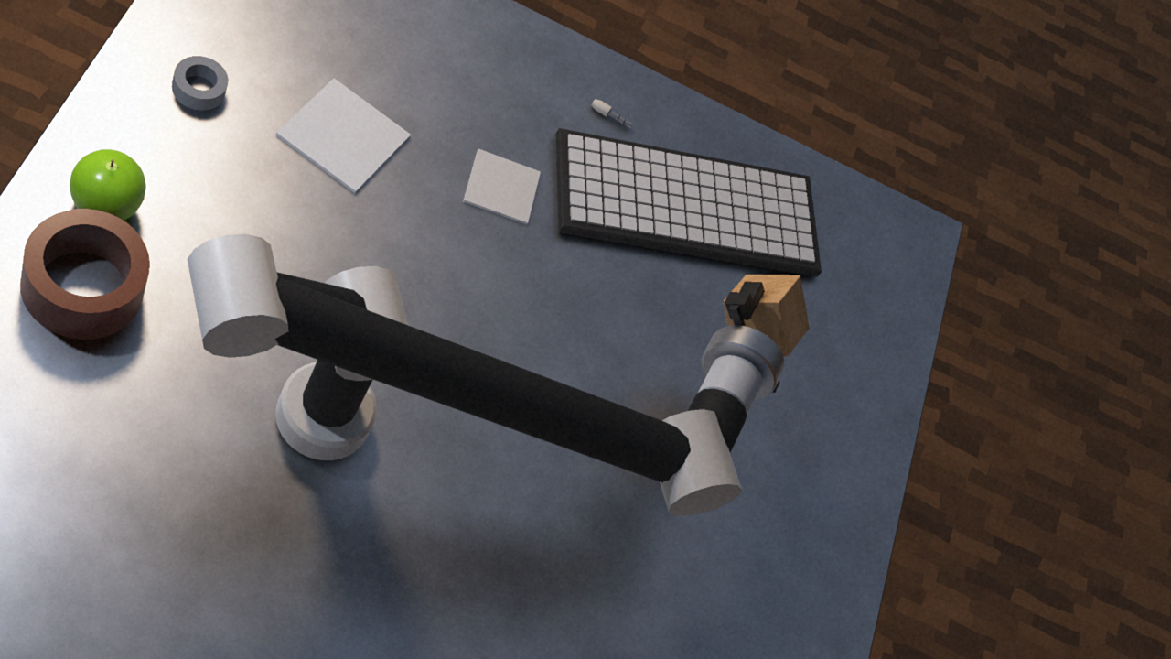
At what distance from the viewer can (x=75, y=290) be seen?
60.76 inches

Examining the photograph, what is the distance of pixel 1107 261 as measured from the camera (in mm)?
3210

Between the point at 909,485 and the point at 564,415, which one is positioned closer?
the point at 564,415

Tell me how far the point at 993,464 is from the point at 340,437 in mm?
1633

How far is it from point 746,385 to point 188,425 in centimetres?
50.6

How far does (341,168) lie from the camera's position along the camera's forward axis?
5.600ft

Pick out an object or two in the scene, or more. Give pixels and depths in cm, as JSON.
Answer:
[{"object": "tile", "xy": [343, 135], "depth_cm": 172.9}]

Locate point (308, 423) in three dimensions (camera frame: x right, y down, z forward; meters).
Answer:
(-0.249, 0.084, 1.517)

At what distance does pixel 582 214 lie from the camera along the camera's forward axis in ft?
5.796

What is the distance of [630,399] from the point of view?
1.692 meters

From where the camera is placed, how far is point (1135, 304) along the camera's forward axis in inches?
125.11

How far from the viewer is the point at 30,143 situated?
254.2 centimetres

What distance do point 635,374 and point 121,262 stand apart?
51.5 centimetres

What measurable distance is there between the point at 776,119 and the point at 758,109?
37 mm

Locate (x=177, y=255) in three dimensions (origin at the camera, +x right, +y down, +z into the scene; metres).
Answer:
(-0.387, -0.070, 1.598)

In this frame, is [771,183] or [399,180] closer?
[399,180]

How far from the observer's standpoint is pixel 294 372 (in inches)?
60.68

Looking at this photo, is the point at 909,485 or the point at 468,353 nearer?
the point at 468,353
